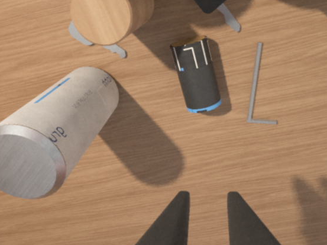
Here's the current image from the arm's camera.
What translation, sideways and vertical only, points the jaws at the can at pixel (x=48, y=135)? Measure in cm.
Move 9.4 centimetres to the left and 1.0 centimetres up to align with the can at pixel (x=48, y=135).
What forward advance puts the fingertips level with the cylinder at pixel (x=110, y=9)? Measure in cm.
Estimated 8.2 centimetres.
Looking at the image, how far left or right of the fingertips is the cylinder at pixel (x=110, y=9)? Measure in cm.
Probably 6.1 centimetres to the left.
